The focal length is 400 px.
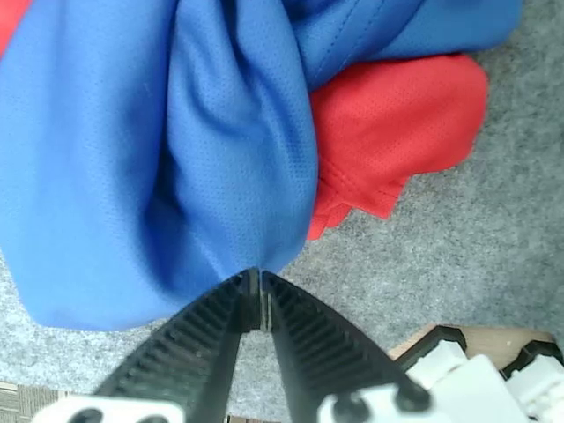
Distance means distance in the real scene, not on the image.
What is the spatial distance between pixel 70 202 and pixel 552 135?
0.642ft

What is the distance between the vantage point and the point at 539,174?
0.185 meters

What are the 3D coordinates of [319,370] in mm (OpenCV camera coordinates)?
(8, 34, 85)

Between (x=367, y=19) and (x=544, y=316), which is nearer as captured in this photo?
(x=367, y=19)

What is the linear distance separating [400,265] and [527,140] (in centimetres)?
8.1

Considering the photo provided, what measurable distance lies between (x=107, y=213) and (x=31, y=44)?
5.3 cm

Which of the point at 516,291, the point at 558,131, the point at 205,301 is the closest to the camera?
the point at 205,301

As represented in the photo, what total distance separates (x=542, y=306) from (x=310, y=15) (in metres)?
0.190

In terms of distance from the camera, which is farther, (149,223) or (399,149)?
(399,149)

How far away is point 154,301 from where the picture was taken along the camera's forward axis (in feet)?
0.400

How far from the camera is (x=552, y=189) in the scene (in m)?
0.187

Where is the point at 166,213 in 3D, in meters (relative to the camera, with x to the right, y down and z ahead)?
(-0.037, 0.000, 0.129)

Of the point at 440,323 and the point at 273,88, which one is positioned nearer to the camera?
the point at 273,88

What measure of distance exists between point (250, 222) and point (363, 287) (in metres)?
0.103

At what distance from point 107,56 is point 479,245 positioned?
0.181 m

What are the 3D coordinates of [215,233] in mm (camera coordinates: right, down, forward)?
(-21, 7, 128)

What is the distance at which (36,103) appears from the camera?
0.386ft

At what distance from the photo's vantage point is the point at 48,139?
0.387ft

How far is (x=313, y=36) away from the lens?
4.87 inches

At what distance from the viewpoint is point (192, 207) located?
0.127m

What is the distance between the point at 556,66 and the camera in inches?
6.59

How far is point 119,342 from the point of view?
224 mm

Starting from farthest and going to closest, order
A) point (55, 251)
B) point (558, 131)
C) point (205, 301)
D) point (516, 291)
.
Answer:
point (516, 291), point (558, 131), point (55, 251), point (205, 301)
